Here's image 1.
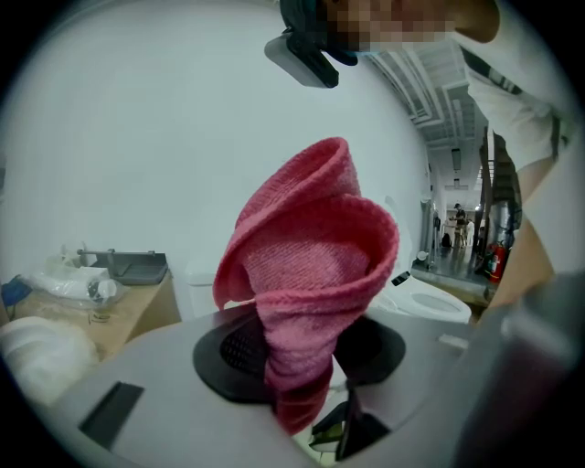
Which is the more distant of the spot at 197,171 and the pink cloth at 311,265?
The spot at 197,171
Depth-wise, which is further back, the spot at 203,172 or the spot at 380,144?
The spot at 380,144
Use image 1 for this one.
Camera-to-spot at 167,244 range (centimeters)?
Around 35.1 centimeters
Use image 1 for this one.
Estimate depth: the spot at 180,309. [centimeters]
Around 35.9 centimeters
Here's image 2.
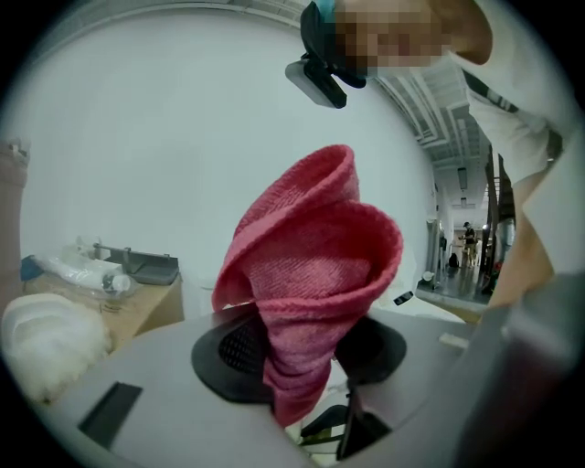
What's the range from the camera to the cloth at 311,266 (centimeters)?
Around 7.2 centimeters
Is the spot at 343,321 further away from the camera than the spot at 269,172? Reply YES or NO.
NO
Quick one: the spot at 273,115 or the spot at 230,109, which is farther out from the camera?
The spot at 273,115
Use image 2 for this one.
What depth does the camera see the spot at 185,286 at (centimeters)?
Around 39.7 centimeters
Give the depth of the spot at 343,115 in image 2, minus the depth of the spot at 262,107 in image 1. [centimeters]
27.3 centimeters
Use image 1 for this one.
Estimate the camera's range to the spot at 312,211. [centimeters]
Around 6.8 centimeters
